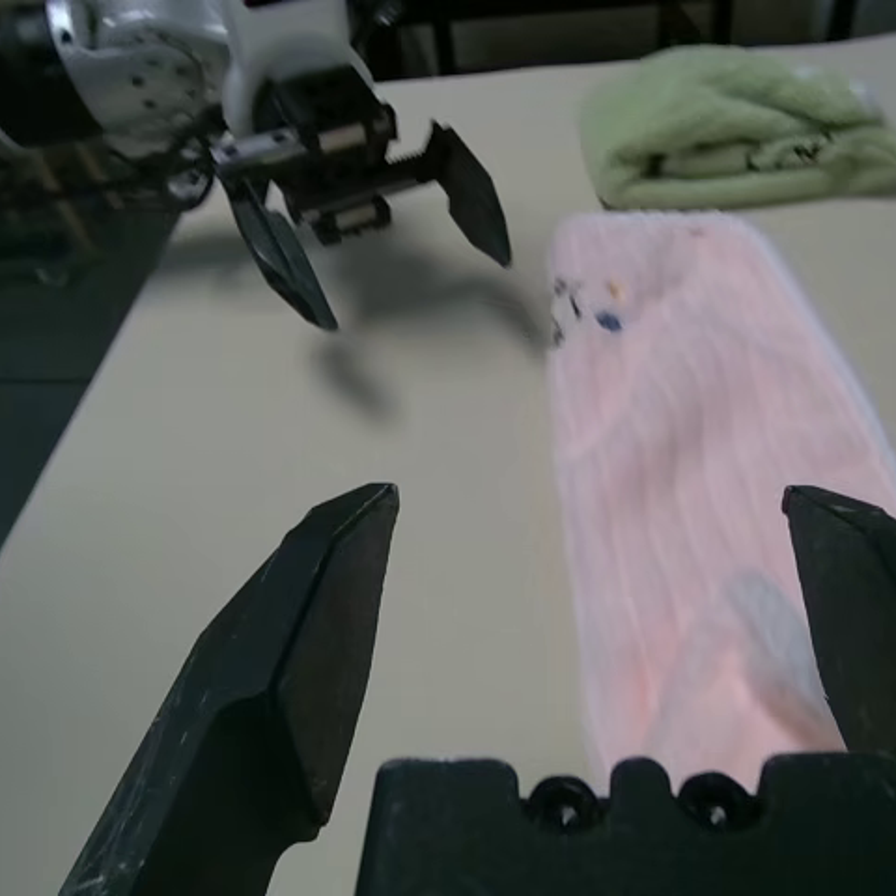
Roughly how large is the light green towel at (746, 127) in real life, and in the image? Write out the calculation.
Real size ≈ 17.4 cm
Edge pixels: (581, 127), (891, 127)
Apparent size = 891 − 581 = 310 px
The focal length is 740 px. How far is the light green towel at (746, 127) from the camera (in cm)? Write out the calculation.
Distance from the camera = focal length × real size ÷ apparent size = 740 × 17.4 ÷ 310 = 41.5 cm
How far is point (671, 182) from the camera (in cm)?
41.4
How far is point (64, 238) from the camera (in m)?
2.14
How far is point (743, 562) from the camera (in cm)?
23.2
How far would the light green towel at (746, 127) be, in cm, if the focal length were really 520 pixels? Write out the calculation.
Distance from the camera = focal length × real size ÷ apparent size = 520 × 17.4 ÷ 310 = 29.2 cm
